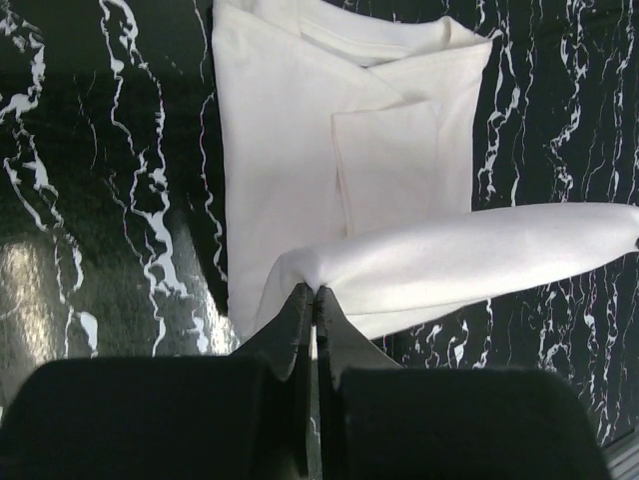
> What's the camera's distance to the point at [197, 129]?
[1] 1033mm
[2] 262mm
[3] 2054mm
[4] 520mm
2
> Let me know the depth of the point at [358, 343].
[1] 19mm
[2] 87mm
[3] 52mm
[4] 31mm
2
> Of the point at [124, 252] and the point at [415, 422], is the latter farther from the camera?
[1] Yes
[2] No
2
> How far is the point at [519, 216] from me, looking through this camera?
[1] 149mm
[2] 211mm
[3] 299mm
2
